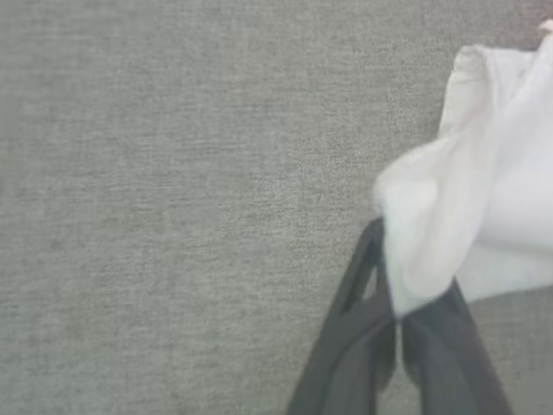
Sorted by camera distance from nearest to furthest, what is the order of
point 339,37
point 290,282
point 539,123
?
1. point 539,123
2. point 290,282
3. point 339,37

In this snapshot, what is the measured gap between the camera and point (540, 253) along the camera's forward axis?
142 mm

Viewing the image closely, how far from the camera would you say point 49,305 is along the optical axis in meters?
0.192

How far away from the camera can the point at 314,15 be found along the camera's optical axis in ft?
0.733

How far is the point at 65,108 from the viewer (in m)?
0.218

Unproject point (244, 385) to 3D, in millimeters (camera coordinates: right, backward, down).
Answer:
(-10, -177, 58)

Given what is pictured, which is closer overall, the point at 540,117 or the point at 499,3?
the point at 540,117

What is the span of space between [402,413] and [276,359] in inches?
1.82

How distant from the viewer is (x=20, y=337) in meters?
0.190

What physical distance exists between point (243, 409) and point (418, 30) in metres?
0.165

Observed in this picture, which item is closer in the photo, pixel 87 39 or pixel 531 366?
pixel 531 366

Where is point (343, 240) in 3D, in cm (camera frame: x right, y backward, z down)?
(2.4, -18.6, 1.2)

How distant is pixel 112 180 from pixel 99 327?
2.05 inches

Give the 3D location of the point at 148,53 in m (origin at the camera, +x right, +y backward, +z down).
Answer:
(-0.050, -0.224, -0.062)

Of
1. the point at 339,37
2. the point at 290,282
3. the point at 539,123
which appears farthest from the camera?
the point at 339,37

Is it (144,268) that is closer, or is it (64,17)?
(144,268)

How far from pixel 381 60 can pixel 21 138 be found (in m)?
0.139

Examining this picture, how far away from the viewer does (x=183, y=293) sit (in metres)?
0.188

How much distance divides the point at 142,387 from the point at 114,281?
36mm

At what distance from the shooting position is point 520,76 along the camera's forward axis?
15.5cm

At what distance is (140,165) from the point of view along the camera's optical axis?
0.205 m

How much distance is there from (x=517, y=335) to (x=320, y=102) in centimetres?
11.7

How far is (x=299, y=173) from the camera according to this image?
7.74 inches
